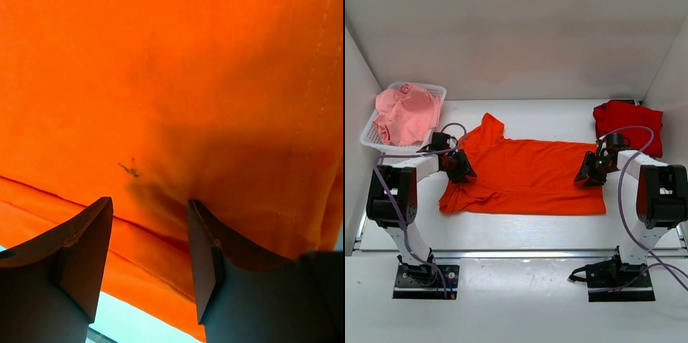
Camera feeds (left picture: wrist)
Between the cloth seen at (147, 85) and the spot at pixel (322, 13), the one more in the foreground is the spot at pixel (322, 13).
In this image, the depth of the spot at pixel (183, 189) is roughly 0.143 metres.
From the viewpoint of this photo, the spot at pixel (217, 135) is 0.120 metres away.
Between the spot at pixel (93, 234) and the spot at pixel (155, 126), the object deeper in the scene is the spot at pixel (155, 126).
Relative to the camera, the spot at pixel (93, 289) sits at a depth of 0.108 metres.
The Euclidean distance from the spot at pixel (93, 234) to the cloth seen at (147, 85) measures 0.067 metres.
